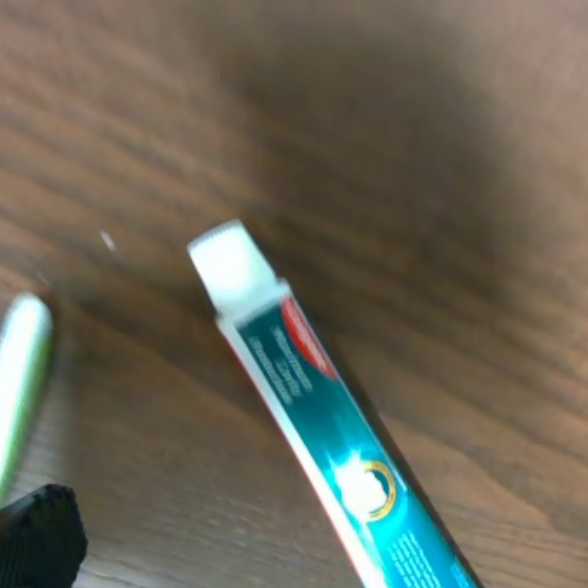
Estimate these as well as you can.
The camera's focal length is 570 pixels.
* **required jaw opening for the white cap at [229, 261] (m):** 0.016
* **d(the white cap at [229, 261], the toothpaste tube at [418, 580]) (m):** 0.099
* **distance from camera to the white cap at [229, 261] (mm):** 142
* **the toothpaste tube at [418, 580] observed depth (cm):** 15.1
